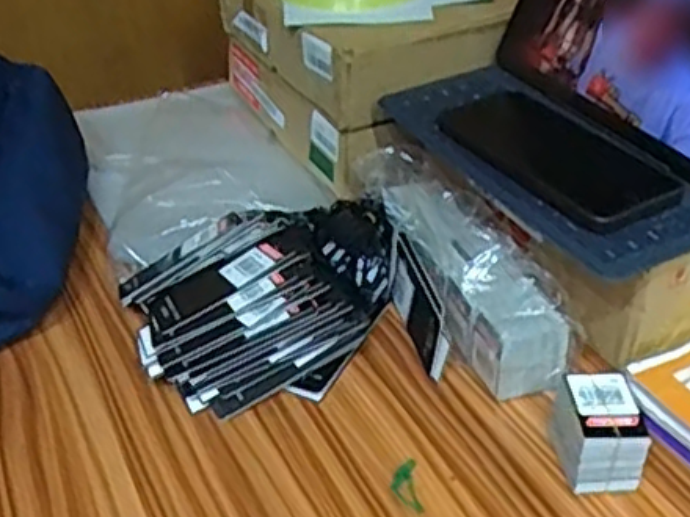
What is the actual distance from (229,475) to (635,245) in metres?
0.286

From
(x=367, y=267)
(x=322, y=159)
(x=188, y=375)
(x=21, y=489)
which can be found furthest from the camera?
(x=322, y=159)

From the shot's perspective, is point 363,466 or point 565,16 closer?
point 363,466

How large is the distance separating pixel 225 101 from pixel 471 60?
13.08 inches

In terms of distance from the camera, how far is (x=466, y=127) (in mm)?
695

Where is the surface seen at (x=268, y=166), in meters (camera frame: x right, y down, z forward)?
(-0.070, -0.085, 0.805)

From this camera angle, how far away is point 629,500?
0.534 m

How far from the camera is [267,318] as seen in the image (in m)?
0.603

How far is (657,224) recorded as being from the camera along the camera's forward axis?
56.4 centimetres

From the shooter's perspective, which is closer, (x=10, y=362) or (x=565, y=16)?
(x=10, y=362)

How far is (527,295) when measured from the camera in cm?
57.5

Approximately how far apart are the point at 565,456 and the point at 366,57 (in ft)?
1.117

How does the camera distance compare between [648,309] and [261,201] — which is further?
[261,201]

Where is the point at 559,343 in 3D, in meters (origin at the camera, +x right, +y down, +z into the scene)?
(0.139, 0.055, 0.584)

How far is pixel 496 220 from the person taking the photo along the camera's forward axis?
26.64 inches

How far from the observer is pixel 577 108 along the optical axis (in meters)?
0.679

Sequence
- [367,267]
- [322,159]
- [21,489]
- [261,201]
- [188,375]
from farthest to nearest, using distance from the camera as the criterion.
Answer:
[322,159] > [261,201] > [367,267] > [188,375] > [21,489]

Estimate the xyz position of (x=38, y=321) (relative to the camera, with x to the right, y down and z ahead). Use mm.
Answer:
(-228, 47, 651)

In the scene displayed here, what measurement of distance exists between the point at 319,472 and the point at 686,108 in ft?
1.132

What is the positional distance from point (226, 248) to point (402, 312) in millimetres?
140

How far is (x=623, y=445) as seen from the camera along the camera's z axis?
51.5 cm

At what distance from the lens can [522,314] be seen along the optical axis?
56.5 centimetres

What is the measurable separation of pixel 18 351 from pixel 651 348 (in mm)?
443
